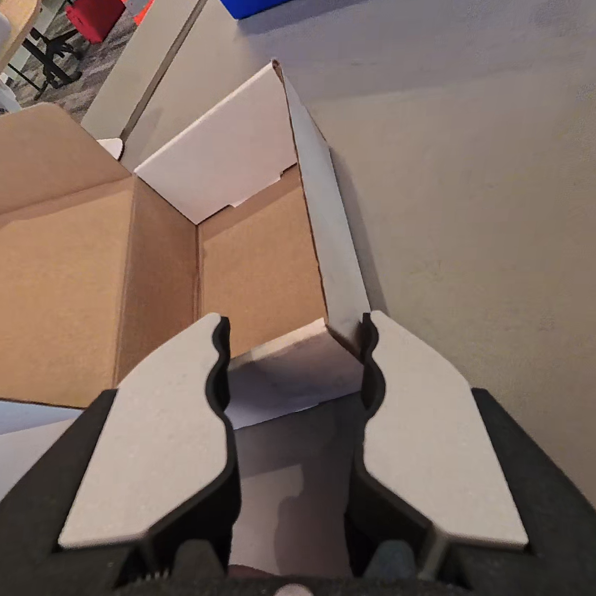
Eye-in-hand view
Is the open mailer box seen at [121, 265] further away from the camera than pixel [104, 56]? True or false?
False.
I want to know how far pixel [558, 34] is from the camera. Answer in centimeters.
Maybe 18.6 centimeters.
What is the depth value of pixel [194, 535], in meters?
0.063 meters, roughly.
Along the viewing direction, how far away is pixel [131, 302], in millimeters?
Around 184 millimeters.
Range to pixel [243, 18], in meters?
I'd estimate 0.394 meters.
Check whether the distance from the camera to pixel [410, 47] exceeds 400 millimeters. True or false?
False.
